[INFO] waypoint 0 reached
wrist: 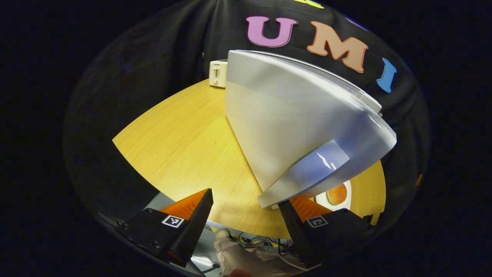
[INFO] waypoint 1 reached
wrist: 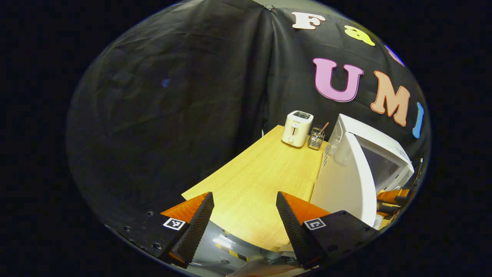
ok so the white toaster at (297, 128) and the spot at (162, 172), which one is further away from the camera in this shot white toaster at (297, 128)
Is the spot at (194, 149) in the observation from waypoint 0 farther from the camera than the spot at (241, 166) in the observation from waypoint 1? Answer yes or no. No
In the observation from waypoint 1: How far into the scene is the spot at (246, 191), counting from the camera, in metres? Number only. 0.357
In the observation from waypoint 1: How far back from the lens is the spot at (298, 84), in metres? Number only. 0.683
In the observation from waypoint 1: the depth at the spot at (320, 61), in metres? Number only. 0.506
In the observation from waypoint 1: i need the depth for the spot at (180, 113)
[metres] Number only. 0.401
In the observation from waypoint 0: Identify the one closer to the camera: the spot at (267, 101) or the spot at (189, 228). spot at (189, 228)
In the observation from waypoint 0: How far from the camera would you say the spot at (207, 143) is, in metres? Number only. 0.329
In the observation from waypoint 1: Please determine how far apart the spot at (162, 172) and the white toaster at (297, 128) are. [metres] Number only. 0.645
